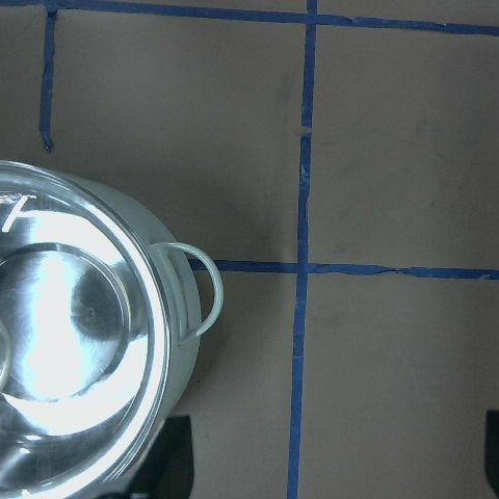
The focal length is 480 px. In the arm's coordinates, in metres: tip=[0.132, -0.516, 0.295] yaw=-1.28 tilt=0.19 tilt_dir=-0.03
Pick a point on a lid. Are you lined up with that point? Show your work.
Lid: at (67, 337)
Where the gripper would land: (295, 333)
Gap right in the picture ≈ -0.194 m
Gap up in the picture ≈ 0.006 m
Picture right, in the arm's axes = (cos(yaw), sin(yaw)) = (cos(-1.28), sin(-1.28)) = (0.287, -0.958)
Picture up, in the arm's axes = (-sin(yaw), cos(yaw)) = (0.958, 0.287)
Move = gap right × picture right + gap up × picture up = -0.194 × (0.287, -0.958) + 0.006 × (0.958, 0.287) = (-0.050, 0.188) m
New position = tip + move = (0.132, -0.516) + (-0.050, 0.188) = (0.082, -0.328) m
Length of the move = √((-0.050)² + 0.188²) = 0.195 m
Lined up (within 0.02 m)? 0.195 ≥ 0.02, so no
